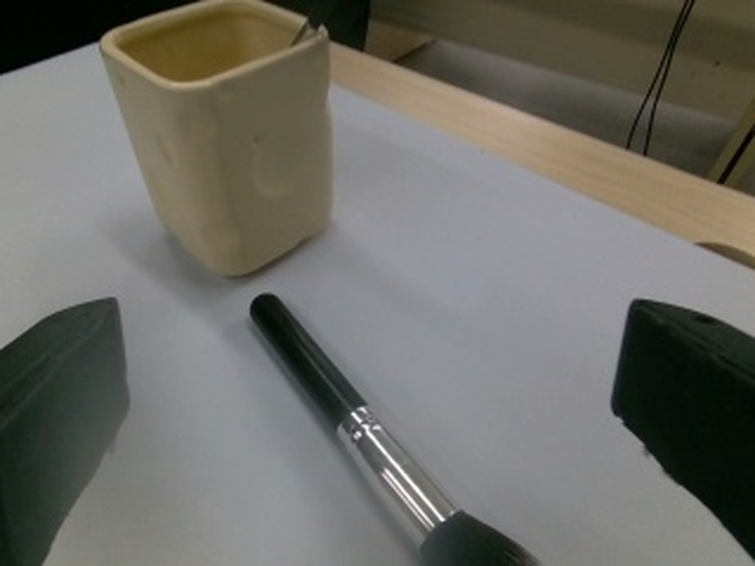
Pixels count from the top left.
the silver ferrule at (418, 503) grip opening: 1.7cm
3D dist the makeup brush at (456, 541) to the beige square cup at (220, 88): 17.5cm
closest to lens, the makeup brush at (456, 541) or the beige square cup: The makeup brush
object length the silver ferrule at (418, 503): 4.8cm
